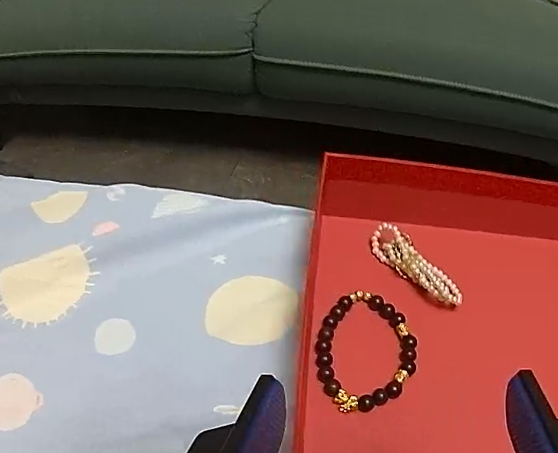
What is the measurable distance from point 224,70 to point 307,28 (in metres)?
0.16

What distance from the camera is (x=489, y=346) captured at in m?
0.24

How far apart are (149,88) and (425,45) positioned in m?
0.50

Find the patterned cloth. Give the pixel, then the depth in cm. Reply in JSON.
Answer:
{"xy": [46, 366], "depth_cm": 23.7}

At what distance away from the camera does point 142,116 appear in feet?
4.01

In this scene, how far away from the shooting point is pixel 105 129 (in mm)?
1191

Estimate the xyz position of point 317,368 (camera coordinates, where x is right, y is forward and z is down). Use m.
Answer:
(0.018, 0.233, 0.070)

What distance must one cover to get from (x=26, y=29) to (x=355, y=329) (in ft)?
3.08

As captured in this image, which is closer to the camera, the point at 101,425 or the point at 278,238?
the point at 101,425

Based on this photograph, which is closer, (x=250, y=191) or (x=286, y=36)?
(x=286, y=36)

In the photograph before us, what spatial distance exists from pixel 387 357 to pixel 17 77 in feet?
3.19

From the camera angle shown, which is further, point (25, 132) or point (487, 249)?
point (25, 132)

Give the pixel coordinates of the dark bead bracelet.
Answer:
(369,354)

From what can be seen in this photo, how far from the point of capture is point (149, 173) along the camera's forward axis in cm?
104.1

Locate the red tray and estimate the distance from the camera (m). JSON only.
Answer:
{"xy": [474, 187], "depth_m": 0.288}

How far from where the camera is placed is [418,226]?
312 millimetres

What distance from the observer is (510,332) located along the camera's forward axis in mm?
248

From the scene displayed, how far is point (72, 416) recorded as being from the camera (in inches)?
8.48

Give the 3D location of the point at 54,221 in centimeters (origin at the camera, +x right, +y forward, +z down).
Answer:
(-16.0, 31.6, -0.7)

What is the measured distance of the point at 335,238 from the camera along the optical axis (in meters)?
0.30
